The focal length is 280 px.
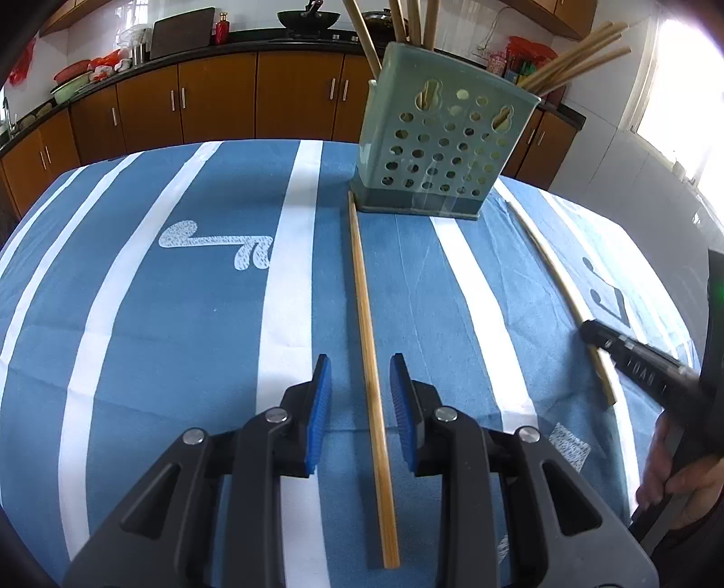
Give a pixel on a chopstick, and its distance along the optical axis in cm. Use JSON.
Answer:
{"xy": [371, 383], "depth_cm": 13.0}

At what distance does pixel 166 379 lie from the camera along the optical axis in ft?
0.369

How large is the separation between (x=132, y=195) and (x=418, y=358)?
301mm

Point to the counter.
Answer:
(219, 49)

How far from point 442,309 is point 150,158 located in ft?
1.226

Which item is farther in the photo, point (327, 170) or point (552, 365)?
point (327, 170)

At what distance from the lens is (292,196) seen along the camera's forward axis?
22.3 centimetres

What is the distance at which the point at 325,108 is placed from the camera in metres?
1.040

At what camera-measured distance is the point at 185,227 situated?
18.0cm

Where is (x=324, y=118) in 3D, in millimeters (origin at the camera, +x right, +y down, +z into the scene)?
(-169, -808, 1081)

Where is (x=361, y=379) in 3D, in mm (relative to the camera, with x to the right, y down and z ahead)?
(0, 42, 135)

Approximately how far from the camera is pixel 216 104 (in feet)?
2.938

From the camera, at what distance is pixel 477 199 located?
23.6 cm

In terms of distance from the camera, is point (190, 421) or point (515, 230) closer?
point (190, 421)

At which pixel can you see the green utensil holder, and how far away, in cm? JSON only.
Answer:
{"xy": [446, 149], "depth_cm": 18.6}

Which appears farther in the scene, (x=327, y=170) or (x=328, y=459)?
(x=327, y=170)

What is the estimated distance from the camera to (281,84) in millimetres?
902

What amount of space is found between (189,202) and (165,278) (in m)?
0.089

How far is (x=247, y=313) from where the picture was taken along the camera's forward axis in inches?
5.76

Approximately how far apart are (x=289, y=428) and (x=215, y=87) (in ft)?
4.435
